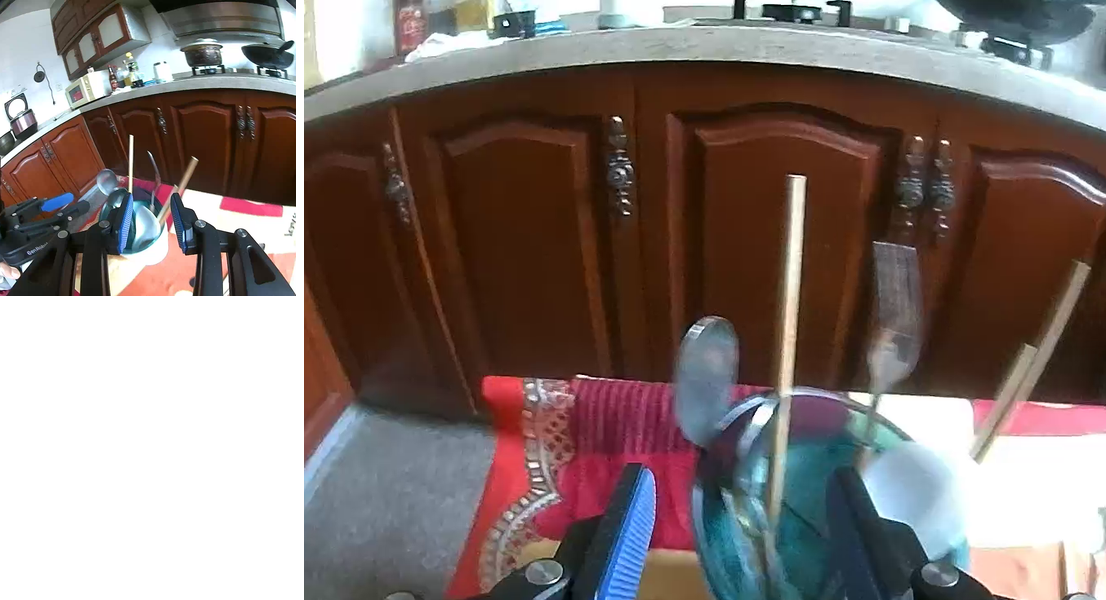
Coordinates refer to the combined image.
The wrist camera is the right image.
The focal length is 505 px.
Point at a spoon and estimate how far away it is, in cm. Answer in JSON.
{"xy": [709, 382], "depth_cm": 17.8}
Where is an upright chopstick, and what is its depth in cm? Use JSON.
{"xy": [790, 333], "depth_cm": 21.6}
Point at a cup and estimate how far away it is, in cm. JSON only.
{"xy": [786, 561], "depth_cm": 22.1}
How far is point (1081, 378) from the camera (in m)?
0.800
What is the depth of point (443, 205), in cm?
68.6
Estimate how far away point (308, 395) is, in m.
0.833
